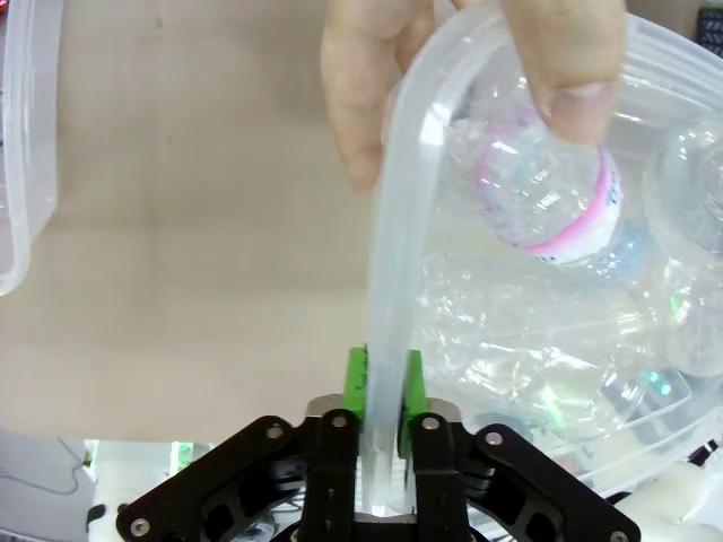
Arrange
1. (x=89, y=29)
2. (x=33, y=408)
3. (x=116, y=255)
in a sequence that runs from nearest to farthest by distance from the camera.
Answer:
(x=89, y=29), (x=116, y=255), (x=33, y=408)

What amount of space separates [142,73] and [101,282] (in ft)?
0.598

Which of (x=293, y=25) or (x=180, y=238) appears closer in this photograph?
(x=293, y=25)

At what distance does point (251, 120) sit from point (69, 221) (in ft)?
0.582

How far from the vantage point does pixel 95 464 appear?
0.485m

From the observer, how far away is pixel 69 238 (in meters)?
0.287

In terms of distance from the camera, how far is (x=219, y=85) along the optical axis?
0.264 meters

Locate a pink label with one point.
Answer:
(574, 234)

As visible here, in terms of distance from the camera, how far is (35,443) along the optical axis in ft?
4.656

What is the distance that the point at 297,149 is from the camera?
301 millimetres

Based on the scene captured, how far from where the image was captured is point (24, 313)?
0.304m

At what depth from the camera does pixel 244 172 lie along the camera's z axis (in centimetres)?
30.0

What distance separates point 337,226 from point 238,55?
0.158m

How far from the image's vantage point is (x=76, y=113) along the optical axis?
9.55 inches

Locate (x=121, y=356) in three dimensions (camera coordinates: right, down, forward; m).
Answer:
(-0.237, 0.078, 0.352)

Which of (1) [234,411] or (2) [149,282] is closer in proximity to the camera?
(2) [149,282]

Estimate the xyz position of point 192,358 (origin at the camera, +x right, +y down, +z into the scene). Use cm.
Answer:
(-16.4, 7.9, 37.1)

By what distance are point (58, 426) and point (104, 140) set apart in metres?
0.353
